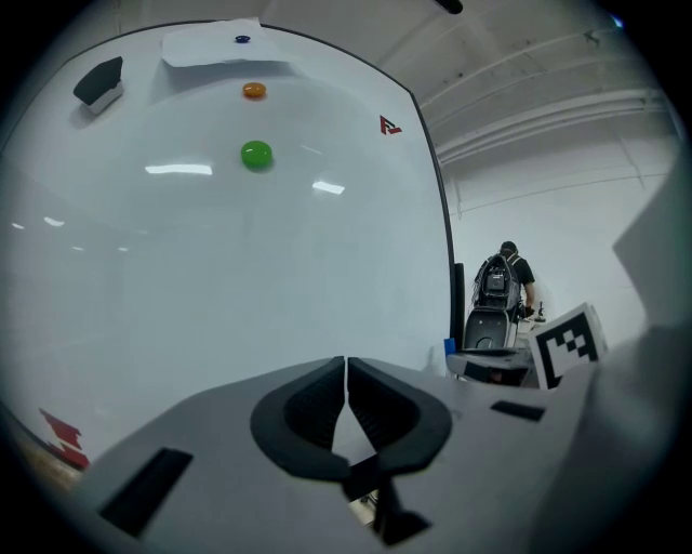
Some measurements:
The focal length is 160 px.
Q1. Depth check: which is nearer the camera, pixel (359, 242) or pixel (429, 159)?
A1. Pixel (359, 242)

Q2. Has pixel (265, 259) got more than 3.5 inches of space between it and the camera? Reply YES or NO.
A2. YES

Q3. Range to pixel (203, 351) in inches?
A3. 4.0 inches

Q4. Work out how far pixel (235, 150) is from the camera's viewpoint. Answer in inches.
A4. 4.7 inches

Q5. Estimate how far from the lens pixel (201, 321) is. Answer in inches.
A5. 4.1 inches

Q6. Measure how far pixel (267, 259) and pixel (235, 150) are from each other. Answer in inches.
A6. 4.6 inches

